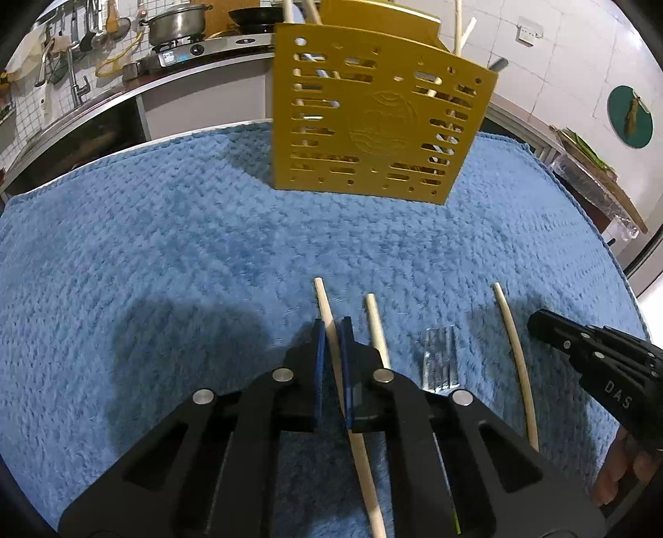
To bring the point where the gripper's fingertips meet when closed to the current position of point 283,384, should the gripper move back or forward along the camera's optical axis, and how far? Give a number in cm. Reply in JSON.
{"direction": "back", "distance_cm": 5.9}

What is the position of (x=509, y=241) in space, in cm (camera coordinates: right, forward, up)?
(16.7, 19.9, 2.1)

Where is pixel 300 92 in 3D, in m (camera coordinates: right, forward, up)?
(-0.020, 0.135, 0.109)

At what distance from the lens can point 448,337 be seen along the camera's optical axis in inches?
5.36

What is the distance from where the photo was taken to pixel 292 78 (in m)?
0.127

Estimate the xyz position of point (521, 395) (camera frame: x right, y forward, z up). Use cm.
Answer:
(12.1, 11.4, -8.4)

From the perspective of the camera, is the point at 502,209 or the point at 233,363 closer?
the point at 233,363

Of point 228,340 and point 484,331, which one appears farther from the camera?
point 484,331

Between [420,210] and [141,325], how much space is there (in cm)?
22.2

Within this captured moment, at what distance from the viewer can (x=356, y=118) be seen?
152 millimetres

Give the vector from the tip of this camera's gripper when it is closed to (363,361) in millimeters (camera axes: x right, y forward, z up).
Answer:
(12, -41, -1)

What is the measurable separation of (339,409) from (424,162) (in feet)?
0.585

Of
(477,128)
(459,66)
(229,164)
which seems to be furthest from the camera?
(229,164)

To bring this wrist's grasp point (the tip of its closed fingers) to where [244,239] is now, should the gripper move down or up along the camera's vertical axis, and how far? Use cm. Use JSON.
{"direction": "up", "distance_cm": 5.1}

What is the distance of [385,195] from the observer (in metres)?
0.206

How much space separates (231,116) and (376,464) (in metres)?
1.181

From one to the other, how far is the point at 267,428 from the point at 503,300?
0.568ft

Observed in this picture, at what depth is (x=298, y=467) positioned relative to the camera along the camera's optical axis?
8.8 cm

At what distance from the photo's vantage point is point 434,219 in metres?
0.201

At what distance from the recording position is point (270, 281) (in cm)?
14.6

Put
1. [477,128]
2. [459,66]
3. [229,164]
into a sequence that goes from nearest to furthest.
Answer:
[459,66]
[477,128]
[229,164]

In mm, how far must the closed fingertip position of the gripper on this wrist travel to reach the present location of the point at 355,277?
39

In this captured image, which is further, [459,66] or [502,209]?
[502,209]

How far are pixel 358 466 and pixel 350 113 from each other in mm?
201

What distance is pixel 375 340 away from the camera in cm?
12.8

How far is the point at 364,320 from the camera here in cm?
13.8

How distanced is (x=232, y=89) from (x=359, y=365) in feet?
3.671
